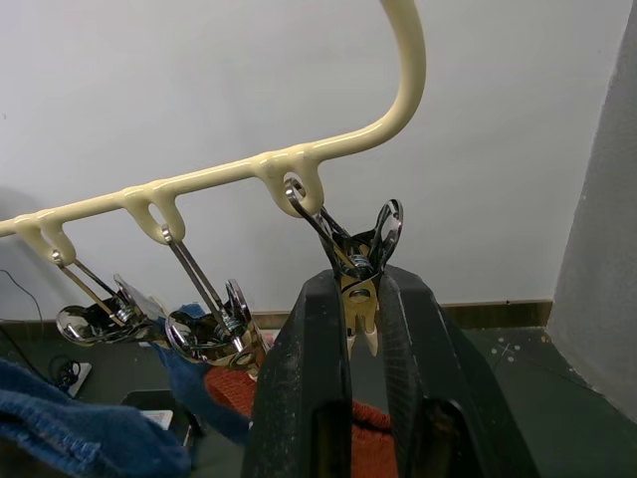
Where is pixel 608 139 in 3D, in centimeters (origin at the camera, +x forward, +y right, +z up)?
(67.6, 51.4, 17.4)

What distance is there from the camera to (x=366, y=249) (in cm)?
10.5

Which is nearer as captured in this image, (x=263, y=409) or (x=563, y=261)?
(x=263, y=409)

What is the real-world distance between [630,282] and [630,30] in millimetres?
419

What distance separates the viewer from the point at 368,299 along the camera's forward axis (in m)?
0.107

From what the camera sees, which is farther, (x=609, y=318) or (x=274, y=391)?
(x=609, y=318)

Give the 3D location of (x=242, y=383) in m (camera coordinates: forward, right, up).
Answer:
(0.121, -0.024, -0.046)

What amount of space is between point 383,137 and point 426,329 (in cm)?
4.7

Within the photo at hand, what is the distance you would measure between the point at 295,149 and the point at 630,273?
0.808 m

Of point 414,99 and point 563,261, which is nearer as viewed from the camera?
point 414,99

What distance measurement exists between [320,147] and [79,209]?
0.086 meters

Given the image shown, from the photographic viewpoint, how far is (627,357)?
2.386 feet

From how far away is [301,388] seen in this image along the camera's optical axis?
0.063 meters

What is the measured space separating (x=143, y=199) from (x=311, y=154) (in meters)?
0.065

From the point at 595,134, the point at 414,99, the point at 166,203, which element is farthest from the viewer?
the point at 595,134

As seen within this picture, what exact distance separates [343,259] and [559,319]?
103.1cm

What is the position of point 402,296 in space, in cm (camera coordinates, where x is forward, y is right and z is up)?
(8.1, 1.7, -1.2)

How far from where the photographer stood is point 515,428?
61 millimetres

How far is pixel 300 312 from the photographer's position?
0.079 meters

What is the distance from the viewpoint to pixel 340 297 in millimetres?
85

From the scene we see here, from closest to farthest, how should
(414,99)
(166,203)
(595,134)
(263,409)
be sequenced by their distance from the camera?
(263,409), (414,99), (166,203), (595,134)

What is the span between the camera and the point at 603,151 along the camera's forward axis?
0.691 meters

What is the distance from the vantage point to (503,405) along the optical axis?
6.4 centimetres
